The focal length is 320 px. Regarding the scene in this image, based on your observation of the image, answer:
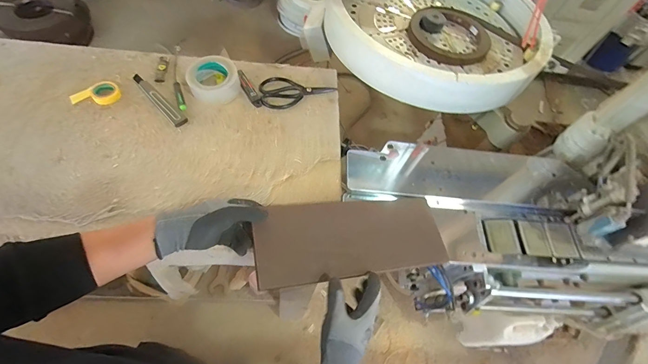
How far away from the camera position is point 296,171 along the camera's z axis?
0.700m

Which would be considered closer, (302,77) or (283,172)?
(283,172)

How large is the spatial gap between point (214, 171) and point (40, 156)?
34.8 centimetres

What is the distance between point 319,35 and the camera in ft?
3.335

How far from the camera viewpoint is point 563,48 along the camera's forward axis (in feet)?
6.648

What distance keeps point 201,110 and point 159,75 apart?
0.507ft

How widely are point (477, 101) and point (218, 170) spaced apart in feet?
2.200

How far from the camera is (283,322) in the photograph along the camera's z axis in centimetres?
144.6

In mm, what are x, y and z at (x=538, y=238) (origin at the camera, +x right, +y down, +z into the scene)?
(462, 123, 695)

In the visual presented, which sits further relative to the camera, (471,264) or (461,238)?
(461,238)

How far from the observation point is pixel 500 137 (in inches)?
36.87

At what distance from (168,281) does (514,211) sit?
2.691 ft

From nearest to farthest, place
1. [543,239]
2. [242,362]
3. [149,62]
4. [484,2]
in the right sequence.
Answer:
[543,239] < [149,62] < [484,2] < [242,362]

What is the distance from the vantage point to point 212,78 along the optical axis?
80.2 centimetres

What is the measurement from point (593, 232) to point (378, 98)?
5.133 ft

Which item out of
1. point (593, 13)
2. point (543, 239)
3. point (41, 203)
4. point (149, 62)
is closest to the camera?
point (41, 203)

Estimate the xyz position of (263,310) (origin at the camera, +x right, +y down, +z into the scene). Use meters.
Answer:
(-0.273, 0.584, 1.465)

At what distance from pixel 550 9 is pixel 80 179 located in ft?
7.593

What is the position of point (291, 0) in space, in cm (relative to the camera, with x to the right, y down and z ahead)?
(-21.8, -122.2, 217.1)

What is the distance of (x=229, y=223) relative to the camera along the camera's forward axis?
0.509 meters

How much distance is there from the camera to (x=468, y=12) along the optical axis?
1.089m

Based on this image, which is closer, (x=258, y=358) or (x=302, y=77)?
(x=302, y=77)

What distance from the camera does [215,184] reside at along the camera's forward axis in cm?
66.9
